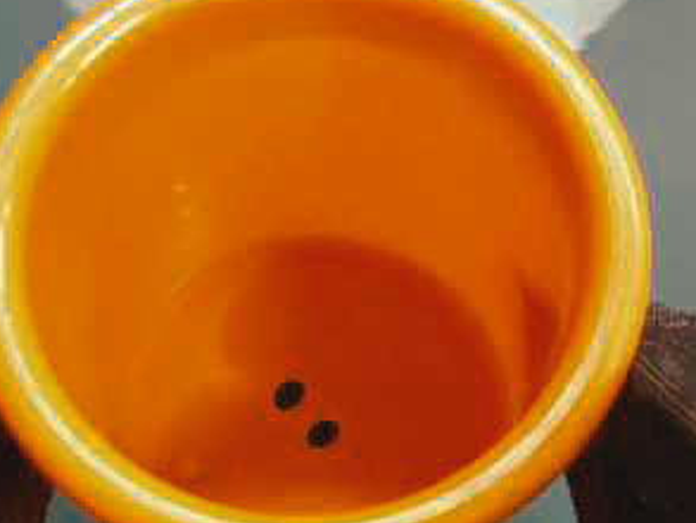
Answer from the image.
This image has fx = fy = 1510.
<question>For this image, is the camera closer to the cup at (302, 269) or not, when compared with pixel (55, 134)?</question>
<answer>no</answer>
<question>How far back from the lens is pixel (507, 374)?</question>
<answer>approximately 15.4 centimeters</answer>
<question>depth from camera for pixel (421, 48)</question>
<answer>approximately 13.8 centimeters</answer>
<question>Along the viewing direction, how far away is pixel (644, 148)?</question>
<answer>approximately 19.0 centimeters</answer>
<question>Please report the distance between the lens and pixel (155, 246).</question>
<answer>approximately 15.5 centimeters</answer>
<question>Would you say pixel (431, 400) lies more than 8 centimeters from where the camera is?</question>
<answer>yes</answer>
